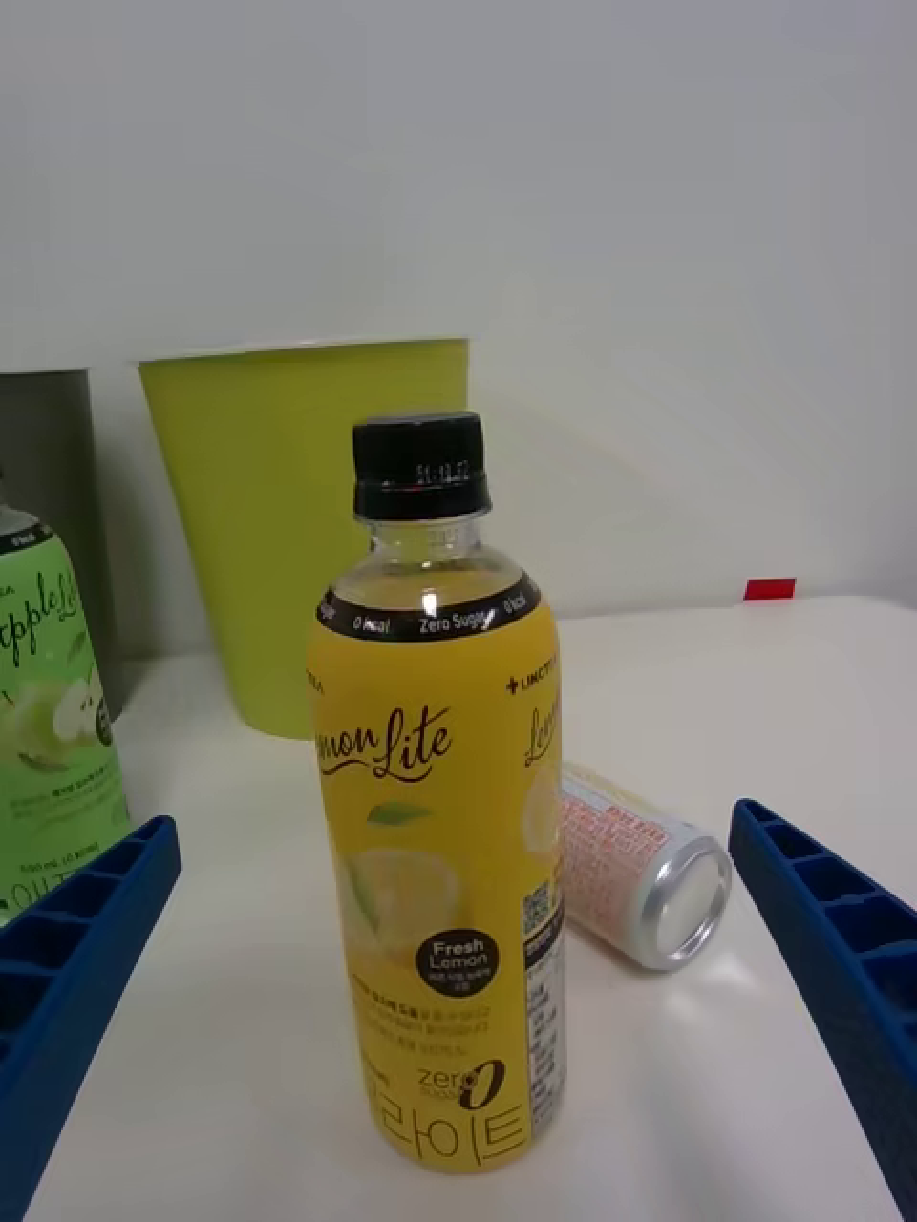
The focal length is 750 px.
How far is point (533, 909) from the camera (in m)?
0.188
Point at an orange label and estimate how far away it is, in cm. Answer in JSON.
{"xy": [631, 871], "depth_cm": 26.3}
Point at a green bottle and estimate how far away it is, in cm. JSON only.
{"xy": [56, 707], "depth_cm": 29.8}
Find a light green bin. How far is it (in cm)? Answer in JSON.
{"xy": [304, 518], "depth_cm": 40.5}
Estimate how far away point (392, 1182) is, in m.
0.212
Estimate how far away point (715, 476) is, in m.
0.602
